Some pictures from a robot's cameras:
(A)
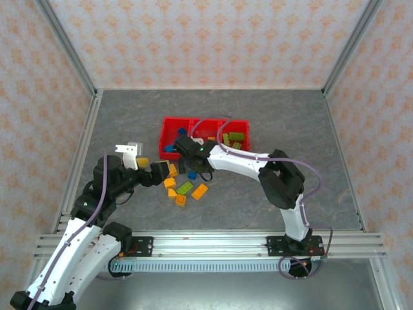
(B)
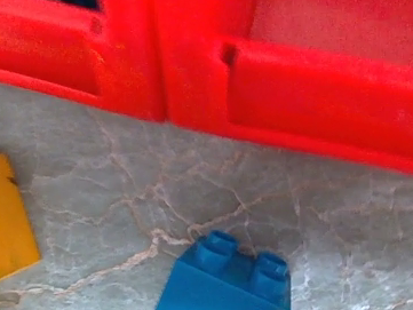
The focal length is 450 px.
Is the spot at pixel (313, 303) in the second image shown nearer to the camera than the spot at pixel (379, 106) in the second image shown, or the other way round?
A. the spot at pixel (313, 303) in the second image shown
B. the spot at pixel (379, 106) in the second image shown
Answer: B
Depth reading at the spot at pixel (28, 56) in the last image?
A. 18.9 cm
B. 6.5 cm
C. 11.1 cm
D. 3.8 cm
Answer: C
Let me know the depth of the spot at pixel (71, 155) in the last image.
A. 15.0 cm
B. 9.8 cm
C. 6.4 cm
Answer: A
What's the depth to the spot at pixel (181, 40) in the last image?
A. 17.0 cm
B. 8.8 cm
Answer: B
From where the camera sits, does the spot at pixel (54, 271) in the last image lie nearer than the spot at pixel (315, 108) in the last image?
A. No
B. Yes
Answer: A
